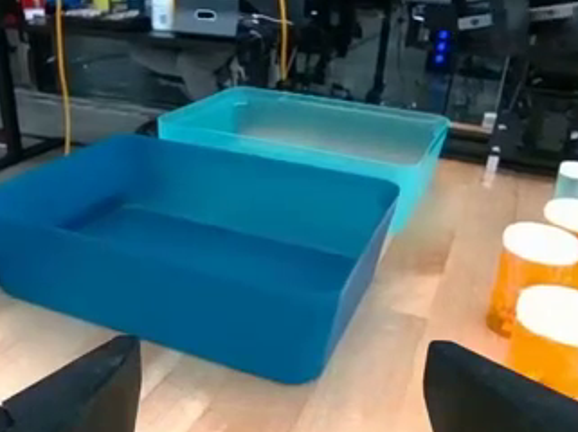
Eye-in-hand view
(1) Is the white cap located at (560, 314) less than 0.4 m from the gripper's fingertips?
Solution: Yes
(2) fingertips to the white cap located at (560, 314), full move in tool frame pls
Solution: Right by 0.156 m, down by 0.067 m, forward by 0.172 m
